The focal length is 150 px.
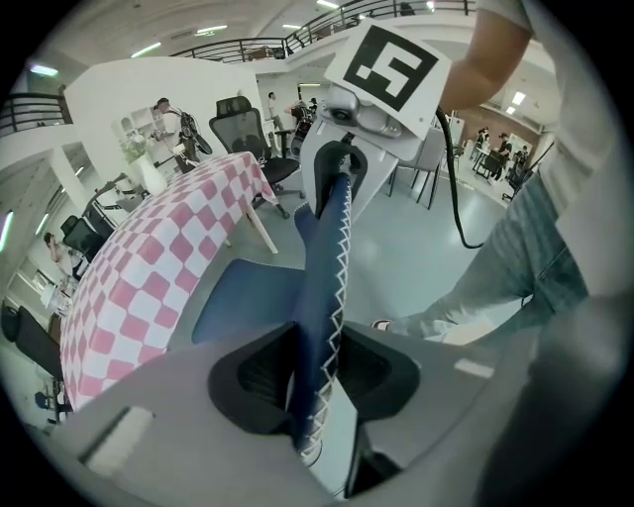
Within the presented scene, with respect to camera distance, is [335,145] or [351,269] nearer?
[335,145]

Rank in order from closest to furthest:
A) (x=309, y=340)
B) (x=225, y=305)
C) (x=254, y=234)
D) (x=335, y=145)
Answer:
(x=309, y=340) < (x=335, y=145) < (x=225, y=305) < (x=254, y=234)

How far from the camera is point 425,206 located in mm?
1403

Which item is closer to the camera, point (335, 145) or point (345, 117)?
point (345, 117)

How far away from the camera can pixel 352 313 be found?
2.813 ft

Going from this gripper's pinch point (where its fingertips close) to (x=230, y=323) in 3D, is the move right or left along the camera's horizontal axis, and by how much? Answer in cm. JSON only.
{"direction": "left", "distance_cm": 29.1}

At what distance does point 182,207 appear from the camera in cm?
36.4

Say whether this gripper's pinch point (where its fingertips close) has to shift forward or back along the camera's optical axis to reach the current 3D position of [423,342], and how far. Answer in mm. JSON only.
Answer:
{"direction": "back", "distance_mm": 55}

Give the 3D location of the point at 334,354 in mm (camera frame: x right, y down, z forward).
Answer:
(13, 62, 78)

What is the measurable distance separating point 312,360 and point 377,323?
81.7 centimetres

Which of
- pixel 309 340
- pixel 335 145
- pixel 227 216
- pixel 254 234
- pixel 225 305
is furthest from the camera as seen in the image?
pixel 254 234

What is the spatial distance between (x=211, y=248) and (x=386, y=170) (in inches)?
23.49

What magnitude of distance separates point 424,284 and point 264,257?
4.004ft

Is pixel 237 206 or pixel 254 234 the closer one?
pixel 237 206

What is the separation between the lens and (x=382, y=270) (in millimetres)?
1007

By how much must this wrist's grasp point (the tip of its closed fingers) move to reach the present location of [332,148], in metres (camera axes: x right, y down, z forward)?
(0.013, -0.160, 0.026)

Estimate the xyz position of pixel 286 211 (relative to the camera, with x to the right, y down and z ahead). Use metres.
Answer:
(-0.261, -0.408, 1.499)

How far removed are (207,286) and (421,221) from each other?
6.580 feet

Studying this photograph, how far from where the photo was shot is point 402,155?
110 mm

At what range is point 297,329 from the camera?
105mm

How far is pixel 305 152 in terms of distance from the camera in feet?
0.476

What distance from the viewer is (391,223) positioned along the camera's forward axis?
1282mm

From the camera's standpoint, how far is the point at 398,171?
1914 millimetres

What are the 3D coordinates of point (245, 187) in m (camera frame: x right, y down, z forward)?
(-0.320, -0.304, 0.650)

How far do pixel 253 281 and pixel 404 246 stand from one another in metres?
1.154

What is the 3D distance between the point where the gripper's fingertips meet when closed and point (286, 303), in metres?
0.405

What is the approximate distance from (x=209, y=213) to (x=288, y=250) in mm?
745
